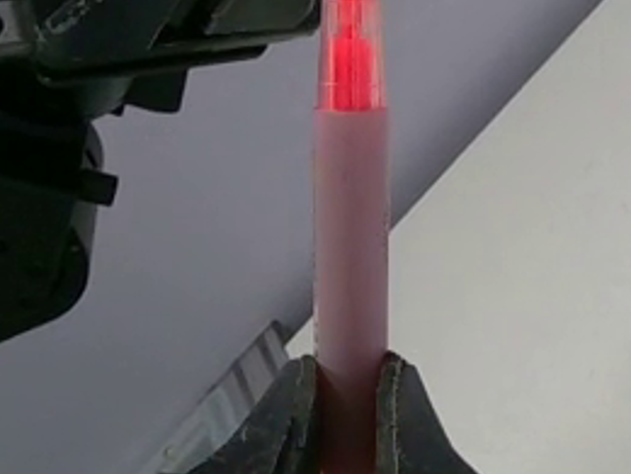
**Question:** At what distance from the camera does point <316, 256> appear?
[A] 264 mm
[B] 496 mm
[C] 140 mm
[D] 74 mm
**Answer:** C

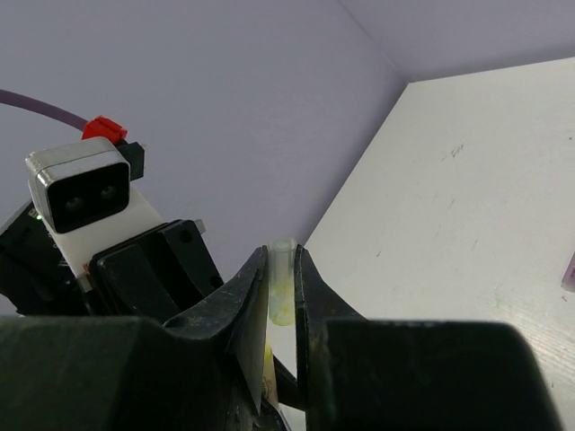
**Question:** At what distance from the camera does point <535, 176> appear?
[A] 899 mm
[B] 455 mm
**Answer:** B

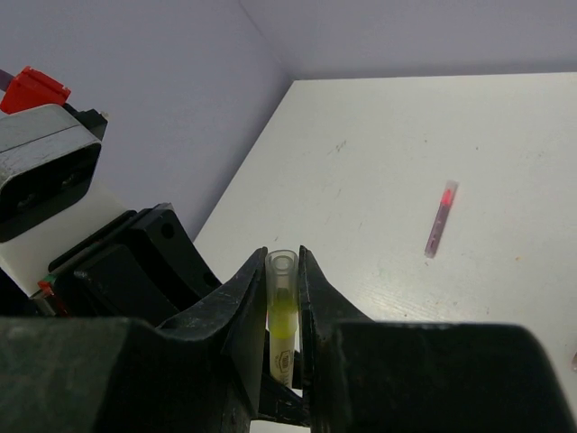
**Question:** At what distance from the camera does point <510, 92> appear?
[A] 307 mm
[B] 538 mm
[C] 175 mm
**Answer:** B

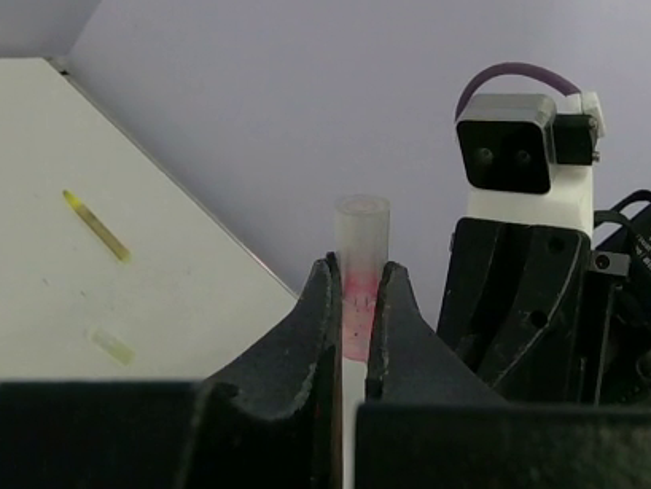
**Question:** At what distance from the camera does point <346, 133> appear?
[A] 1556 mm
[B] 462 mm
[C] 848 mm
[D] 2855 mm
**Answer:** C

